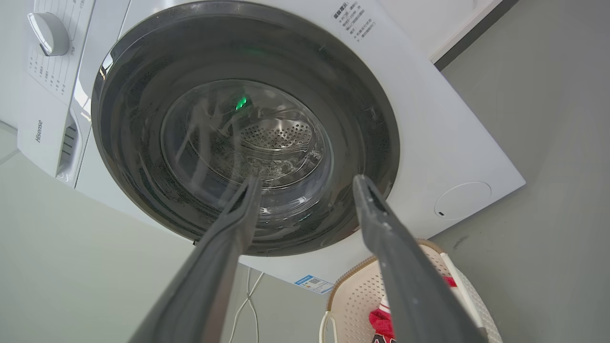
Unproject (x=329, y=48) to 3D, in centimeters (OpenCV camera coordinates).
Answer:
(3.0, -13.8, 26.7)

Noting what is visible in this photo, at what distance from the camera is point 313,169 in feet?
1.540

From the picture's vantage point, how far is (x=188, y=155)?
44.2 cm

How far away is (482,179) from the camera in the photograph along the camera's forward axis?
452 millimetres

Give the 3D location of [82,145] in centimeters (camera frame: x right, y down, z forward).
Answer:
(-39.3, -4.2, 40.5)

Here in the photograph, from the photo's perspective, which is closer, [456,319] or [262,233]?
[456,319]

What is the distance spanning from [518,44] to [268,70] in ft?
2.689

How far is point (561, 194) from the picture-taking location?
425 millimetres

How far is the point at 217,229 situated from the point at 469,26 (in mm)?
1068

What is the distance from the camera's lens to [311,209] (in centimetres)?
48.1

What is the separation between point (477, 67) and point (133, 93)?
3.113 feet

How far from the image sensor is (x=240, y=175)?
0.495m

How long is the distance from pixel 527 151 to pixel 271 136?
0.574 meters

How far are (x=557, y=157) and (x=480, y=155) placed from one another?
0.696 ft

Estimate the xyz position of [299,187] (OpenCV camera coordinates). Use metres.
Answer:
(-0.008, 0.040, 0.494)

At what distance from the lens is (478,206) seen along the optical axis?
49.9cm

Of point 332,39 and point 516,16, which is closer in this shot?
point 332,39

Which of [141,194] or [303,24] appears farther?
[141,194]

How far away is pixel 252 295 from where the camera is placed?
1.181m

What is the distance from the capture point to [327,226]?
0.483 m

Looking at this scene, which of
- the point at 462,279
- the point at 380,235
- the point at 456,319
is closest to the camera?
the point at 456,319

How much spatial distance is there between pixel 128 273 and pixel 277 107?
1258 millimetres

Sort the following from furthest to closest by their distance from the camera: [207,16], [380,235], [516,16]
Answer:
[516,16]
[207,16]
[380,235]
